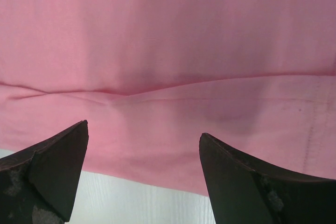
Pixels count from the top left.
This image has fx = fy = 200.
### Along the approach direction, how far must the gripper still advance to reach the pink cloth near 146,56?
Roughly 6.3 centimetres.

